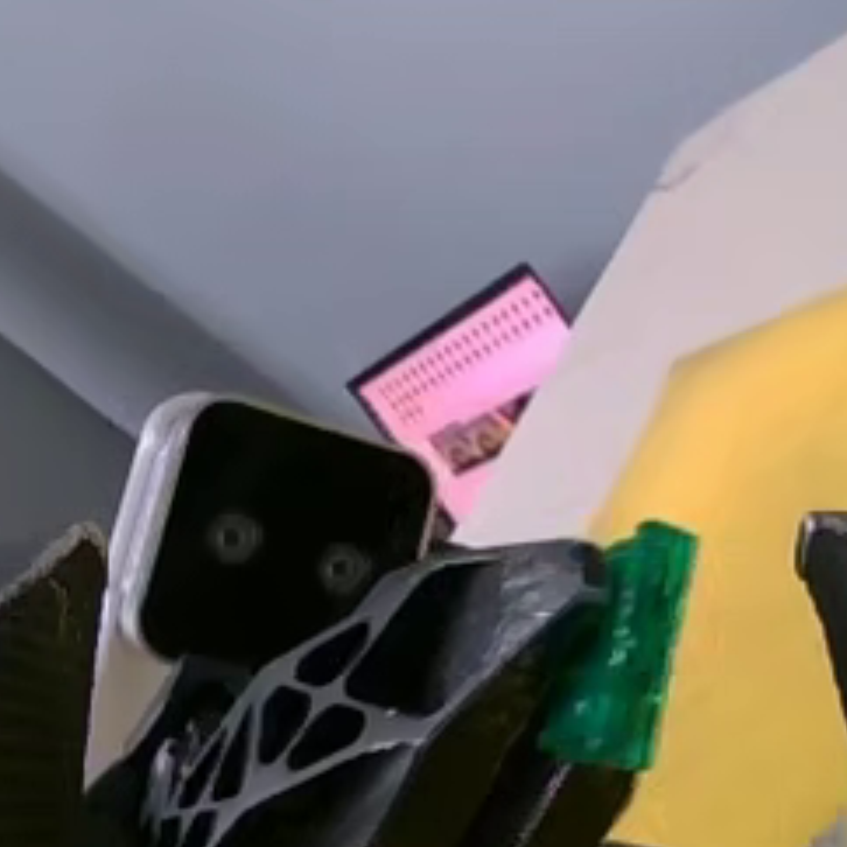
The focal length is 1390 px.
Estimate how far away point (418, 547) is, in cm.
21.7
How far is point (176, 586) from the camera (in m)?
0.204
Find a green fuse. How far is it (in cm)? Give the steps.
Location: (617, 652)
Opposite edges: (593, 764), (647, 522)
Apparent size = sqrt((647 - 593)^2 + (764 - 522)^2) = 248 px
Actual size ≈ 1.9 cm
Distance = focal length * actual size / apparent size = 1390 * 1.9 / 248 = 10.6 cm
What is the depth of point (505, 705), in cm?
11.0
